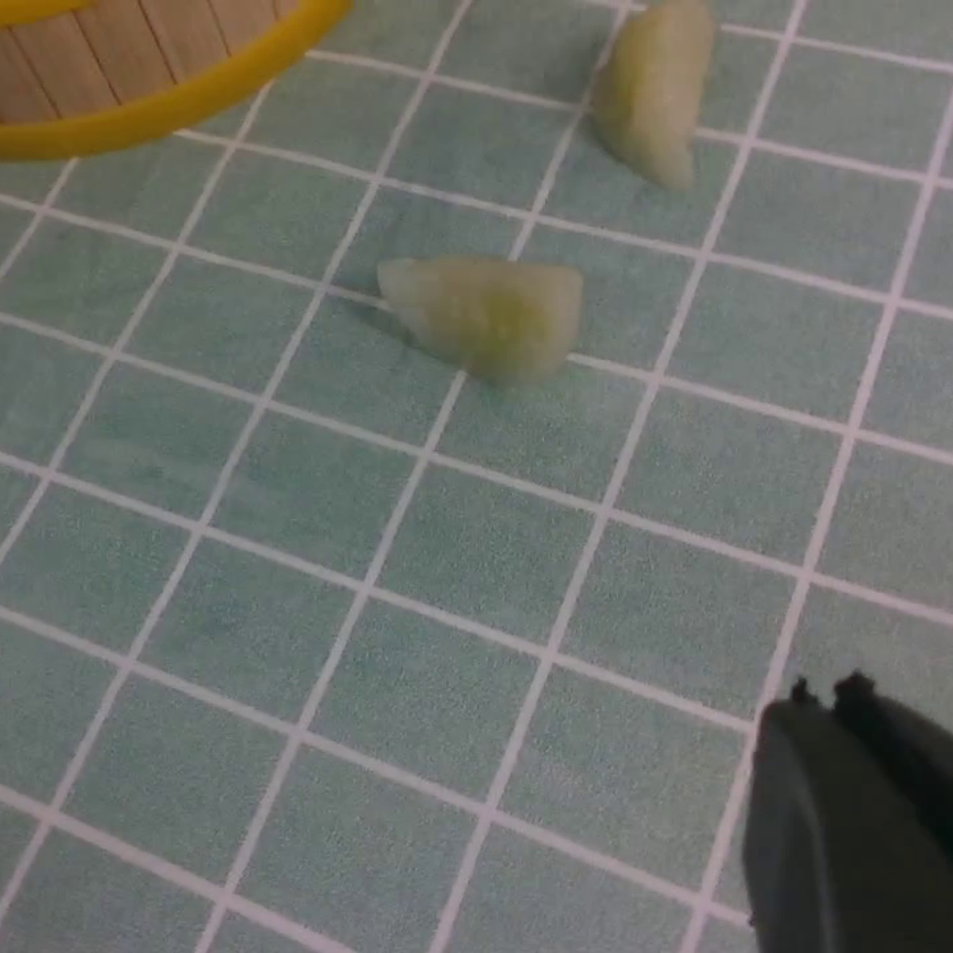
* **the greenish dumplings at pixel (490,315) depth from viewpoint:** 30.2 centimetres
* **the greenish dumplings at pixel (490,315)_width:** 3.1 centimetres
